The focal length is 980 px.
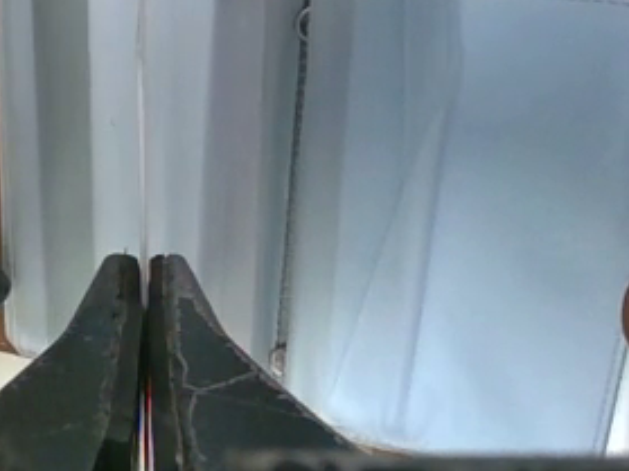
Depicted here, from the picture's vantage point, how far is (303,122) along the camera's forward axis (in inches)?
7.17

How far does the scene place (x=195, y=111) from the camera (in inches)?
7.33

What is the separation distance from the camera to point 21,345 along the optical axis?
8.80 inches

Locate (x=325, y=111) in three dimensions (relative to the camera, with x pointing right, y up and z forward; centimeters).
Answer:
(0.1, 2.3, 17.8)

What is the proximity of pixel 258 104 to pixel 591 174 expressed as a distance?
0.195 feet

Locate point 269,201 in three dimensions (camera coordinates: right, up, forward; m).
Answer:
(-0.009, 0.007, 0.190)

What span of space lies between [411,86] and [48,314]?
99 mm

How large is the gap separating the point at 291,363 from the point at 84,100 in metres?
0.07

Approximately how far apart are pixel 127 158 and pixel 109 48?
0.074ft

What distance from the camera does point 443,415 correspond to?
19.8 cm

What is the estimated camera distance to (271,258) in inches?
7.69

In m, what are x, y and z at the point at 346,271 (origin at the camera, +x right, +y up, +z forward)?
(0.005, -0.007, 0.190)

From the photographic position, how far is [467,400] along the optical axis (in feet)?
0.64

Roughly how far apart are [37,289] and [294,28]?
0.09m

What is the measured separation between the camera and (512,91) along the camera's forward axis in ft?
0.56

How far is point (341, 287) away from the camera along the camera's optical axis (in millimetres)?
191

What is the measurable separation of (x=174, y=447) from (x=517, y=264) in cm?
11.7

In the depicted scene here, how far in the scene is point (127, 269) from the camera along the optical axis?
0.13 meters
